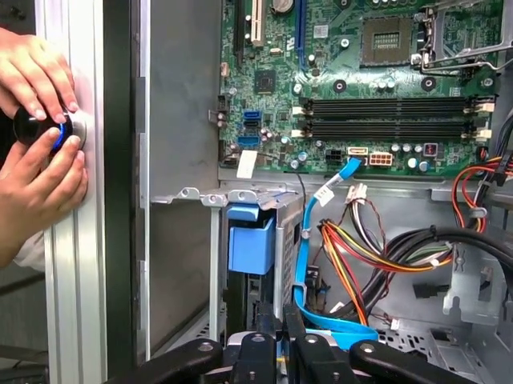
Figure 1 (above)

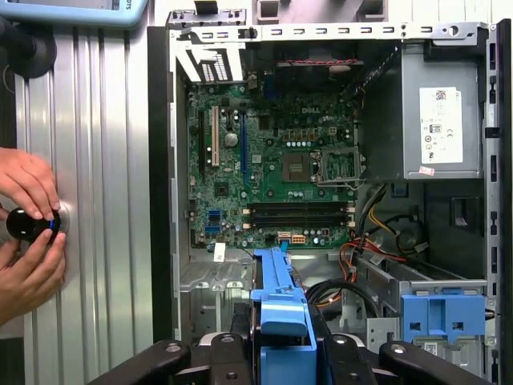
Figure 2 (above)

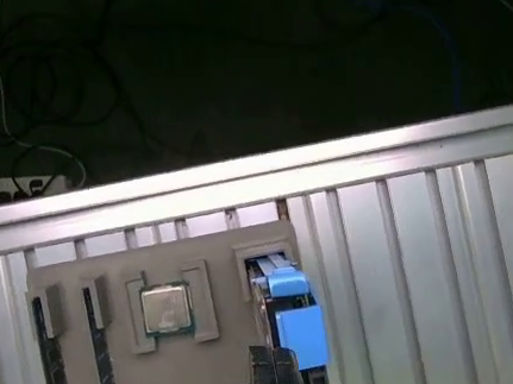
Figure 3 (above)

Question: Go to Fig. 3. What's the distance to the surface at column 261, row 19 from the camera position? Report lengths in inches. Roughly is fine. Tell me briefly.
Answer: Roughly 47 inches.

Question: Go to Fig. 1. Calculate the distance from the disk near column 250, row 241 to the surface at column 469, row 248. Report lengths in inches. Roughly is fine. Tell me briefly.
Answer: About 7 inches apart.

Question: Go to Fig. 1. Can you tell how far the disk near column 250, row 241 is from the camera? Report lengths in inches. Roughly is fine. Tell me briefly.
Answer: Depth: 7 inches.

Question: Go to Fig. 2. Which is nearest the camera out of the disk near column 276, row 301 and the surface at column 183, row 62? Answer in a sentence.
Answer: That's the disk near column 276, row 301.

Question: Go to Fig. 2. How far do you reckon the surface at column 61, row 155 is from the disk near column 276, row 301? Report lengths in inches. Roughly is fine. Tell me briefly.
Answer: Close to 19 inches.

